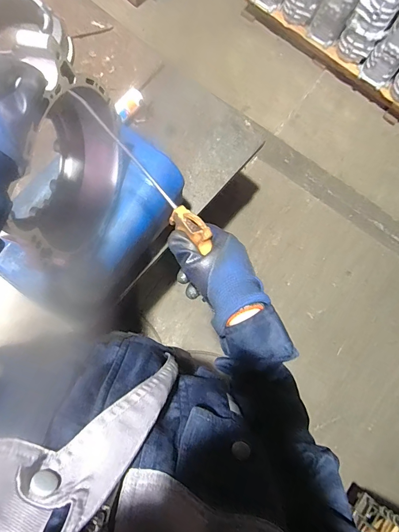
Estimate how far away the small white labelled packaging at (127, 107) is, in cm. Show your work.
Endpoints: (118, 115), (141, 92)
True span ≈ 10.1 cm
Apparent span = sqrt((141 - 118)^2 + (115 - 92)^2) = 33 px
Focal length ≈ 330 px
Depth = focal length * true span / apparent span = 330 * 10.1 / 33 = 101.0 cm
